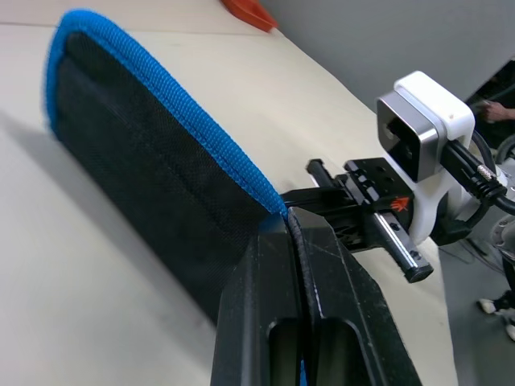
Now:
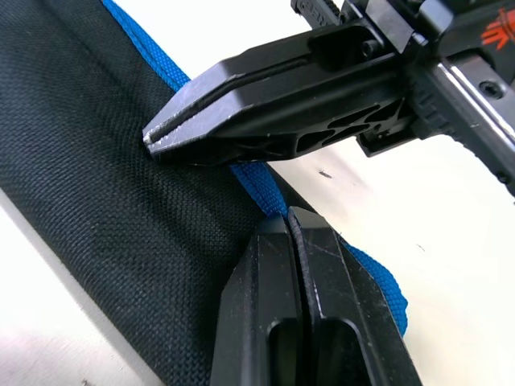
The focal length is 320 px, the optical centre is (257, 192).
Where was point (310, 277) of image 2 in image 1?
on the gripper
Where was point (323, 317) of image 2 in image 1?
on the gripper
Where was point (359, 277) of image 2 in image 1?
on the gripper
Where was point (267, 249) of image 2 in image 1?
on the gripper
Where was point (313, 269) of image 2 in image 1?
on the gripper
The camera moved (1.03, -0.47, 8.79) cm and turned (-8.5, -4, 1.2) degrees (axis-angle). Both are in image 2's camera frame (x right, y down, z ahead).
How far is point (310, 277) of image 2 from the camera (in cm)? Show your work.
In image 1: it moves with the camera, so can't triangulate
Estimated depth ≈ 6.3 cm
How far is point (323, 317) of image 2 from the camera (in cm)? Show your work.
In image 1: it moves with the camera, so can't triangulate
Estimated depth ≈ 5.6 cm
